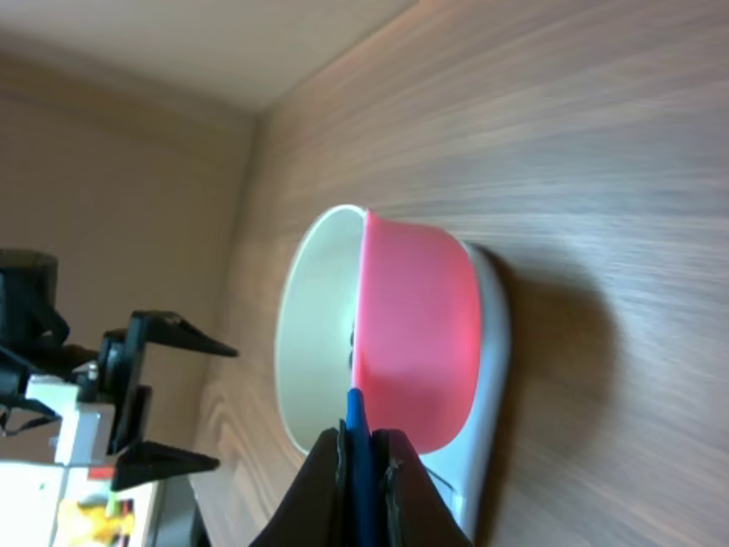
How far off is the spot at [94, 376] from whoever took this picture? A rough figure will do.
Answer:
37 cm
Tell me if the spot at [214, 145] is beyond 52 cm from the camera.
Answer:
Yes
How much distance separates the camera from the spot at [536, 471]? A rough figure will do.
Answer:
28 cm
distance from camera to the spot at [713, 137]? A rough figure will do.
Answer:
23 cm
